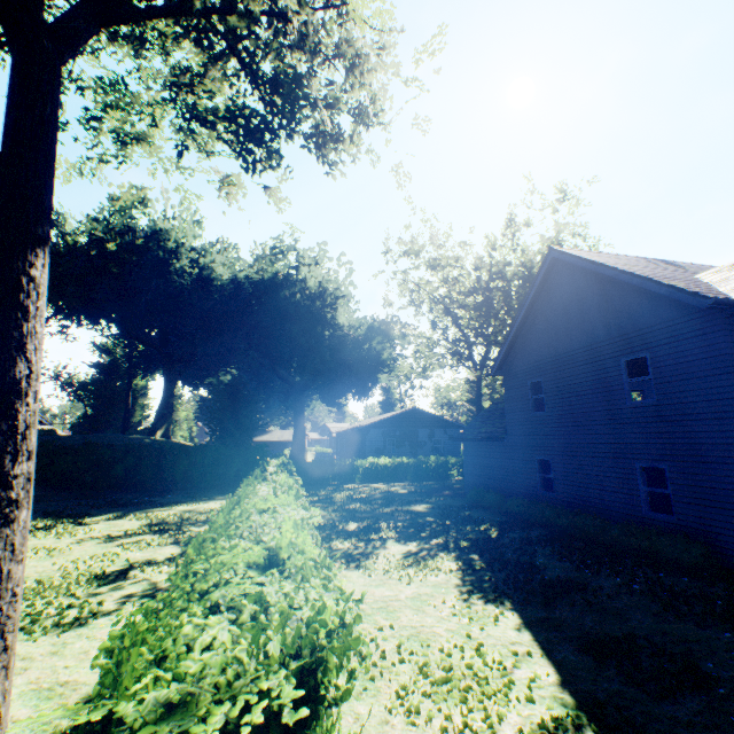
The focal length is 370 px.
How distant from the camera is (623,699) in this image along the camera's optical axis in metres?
4.86

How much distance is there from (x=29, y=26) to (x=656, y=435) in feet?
53.3

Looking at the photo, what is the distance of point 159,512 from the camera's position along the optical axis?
59.8 feet

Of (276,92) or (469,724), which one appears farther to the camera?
(276,92)

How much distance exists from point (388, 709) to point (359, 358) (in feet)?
119

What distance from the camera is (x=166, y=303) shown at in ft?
126

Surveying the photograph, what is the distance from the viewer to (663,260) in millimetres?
16781

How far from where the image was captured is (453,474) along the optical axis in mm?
32031

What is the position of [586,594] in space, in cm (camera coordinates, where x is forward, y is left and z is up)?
(810, -485, -503)

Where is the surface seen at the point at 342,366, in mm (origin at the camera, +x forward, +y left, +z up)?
(41812, 2809, 65)

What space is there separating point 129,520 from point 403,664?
615 inches

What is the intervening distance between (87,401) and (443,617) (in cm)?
7370

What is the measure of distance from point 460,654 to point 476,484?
16876mm

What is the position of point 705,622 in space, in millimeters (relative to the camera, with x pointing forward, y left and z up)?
(6844, -6320, -4759)

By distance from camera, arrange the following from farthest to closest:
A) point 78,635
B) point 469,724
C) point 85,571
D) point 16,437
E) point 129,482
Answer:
point 129,482, point 85,571, point 78,635, point 469,724, point 16,437

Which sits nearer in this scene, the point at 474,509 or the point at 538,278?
the point at 538,278

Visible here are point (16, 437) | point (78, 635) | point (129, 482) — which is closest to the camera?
point (16, 437)

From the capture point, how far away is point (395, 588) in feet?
28.0

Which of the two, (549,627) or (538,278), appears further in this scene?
(538,278)

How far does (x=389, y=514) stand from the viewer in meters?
17.0

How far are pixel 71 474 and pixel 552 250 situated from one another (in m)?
31.8

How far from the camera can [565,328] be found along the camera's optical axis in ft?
50.2

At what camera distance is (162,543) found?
12.6 metres
